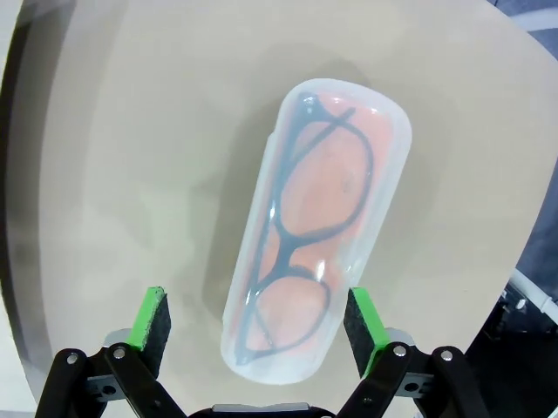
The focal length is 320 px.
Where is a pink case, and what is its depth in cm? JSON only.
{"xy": [319, 227], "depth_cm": 16.0}
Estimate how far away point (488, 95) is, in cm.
14.8
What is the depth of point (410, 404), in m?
0.234
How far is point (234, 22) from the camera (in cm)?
13.3
